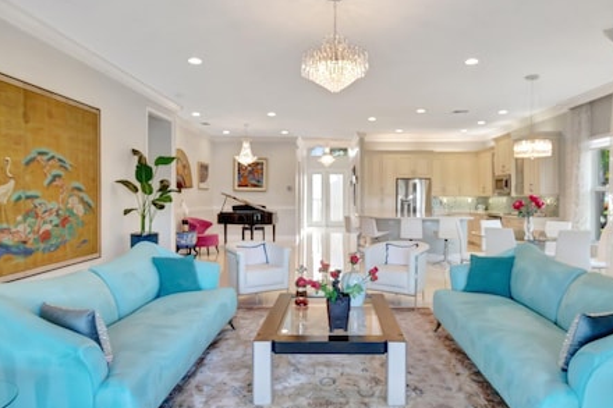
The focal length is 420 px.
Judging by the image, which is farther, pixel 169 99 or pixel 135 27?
pixel 169 99

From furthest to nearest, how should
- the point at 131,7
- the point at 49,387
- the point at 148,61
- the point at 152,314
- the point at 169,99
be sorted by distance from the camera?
the point at 169,99 > the point at 148,61 > the point at 131,7 > the point at 152,314 > the point at 49,387

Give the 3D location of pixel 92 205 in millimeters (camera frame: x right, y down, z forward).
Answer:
(-2502, 16, 5141)

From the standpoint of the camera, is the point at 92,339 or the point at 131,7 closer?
the point at 92,339

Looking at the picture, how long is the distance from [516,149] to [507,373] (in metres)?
5.74

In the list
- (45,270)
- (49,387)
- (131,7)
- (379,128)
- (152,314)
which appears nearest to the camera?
(49,387)

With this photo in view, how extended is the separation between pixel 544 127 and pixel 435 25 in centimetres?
512

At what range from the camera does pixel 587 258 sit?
477cm

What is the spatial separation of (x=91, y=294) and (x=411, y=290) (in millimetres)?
3283

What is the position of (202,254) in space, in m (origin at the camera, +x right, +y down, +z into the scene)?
(-2.28, 1.12, 9.55)

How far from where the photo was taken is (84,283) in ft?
9.66

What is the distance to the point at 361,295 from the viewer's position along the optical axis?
3.13 metres

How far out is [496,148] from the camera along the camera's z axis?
9.46 metres

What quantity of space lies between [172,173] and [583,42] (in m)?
6.34

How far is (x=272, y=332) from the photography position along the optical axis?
2.86 meters

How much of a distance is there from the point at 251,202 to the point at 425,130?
5.15 m

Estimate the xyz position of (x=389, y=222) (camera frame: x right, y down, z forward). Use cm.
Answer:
(174, 38, 863)

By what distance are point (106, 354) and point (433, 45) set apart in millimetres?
4049

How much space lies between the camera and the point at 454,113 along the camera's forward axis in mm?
7845

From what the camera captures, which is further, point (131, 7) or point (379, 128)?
point (379, 128)

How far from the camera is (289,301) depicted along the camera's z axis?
3689 mm

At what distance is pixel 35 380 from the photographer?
2037mm

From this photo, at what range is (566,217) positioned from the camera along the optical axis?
22.8ft
